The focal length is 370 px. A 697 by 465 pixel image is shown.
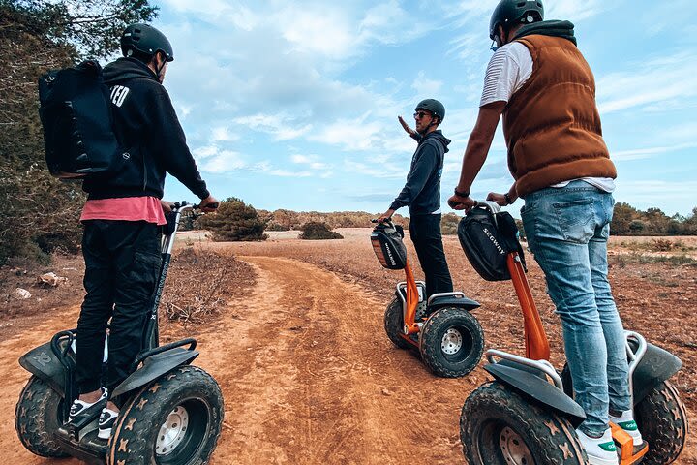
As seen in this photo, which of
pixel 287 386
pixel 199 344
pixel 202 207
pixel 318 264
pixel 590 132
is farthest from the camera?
pixel 318 264

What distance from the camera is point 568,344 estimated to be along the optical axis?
6.15ft

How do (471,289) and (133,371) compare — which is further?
(471,289)

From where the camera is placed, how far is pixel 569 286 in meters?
1.86

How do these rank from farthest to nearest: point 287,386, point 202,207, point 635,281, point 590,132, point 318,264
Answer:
point 318,264 > point 635,281 > point 287,386 > point 202,207 > point 590,132

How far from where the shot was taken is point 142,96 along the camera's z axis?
213 centimetres

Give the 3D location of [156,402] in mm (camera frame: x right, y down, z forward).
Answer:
(-998, 882, 1942)

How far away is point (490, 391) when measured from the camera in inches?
75.4

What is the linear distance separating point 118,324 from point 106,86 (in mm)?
1319

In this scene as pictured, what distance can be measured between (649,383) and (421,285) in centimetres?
247

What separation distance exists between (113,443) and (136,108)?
5.76 feet

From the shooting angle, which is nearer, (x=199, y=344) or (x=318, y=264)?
(x=199, y=344)

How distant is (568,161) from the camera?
1828mm

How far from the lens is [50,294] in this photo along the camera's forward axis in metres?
7.13

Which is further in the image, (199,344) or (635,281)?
(635,281)

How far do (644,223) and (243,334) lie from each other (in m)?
29.8

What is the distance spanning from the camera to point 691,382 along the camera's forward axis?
3201 mm

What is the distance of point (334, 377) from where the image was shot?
363 cm

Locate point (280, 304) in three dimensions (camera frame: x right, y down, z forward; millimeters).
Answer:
(-1233, 1303, 6758)

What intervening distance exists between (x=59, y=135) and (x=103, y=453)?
5.45ft

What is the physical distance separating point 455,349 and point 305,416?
63.6 inches

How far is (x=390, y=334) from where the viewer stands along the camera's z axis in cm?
433

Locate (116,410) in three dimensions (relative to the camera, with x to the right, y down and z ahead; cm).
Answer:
(-129, 99, 208)
